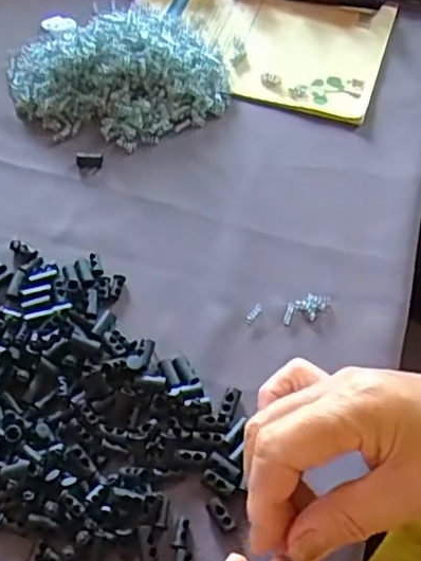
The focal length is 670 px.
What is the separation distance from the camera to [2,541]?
334mm

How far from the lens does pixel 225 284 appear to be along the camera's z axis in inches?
16.91

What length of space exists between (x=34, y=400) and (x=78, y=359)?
1.35 inches

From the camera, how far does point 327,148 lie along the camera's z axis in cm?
49.3

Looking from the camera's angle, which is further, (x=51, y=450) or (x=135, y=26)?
(x=135, y=26)

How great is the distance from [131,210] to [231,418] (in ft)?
0.545

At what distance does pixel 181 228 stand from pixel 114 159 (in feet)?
0.247

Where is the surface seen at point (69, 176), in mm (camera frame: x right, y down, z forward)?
(-101, -74, 475)

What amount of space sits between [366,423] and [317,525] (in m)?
0.050

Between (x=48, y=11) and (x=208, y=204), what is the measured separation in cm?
24.6

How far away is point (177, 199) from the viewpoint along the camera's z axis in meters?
0.463

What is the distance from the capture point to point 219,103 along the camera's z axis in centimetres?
51.1

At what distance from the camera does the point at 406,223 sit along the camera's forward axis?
0.456 meters

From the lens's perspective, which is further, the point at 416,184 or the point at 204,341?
the point at 416,184

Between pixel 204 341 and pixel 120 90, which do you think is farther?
pixel 120 90

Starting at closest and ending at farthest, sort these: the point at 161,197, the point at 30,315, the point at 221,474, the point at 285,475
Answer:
the point at 285,475 < the point at 221,474 < the point at 30,315 < the point at 161,197

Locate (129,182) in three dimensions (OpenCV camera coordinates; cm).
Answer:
(-5.7, -6.8, 46.7)

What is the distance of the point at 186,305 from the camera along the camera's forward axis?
41.6 centimetres

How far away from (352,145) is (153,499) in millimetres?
294

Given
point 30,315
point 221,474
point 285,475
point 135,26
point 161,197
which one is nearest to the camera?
point 285,475

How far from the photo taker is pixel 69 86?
0.496 meters

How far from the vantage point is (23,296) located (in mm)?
409

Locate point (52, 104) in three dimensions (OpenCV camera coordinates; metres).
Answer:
(-0.118, -0.130, 0.496)
